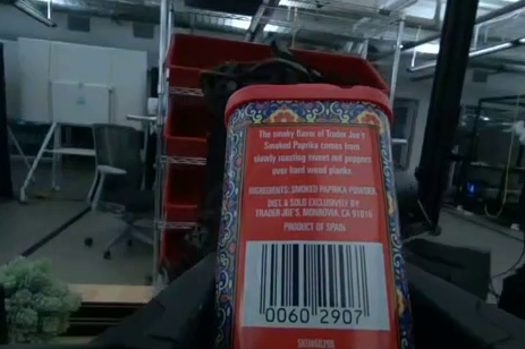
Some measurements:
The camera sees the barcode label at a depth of 7.9 centimetres.
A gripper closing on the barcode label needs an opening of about 1.9 centimetres.
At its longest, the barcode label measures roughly 3.1 centimetres.
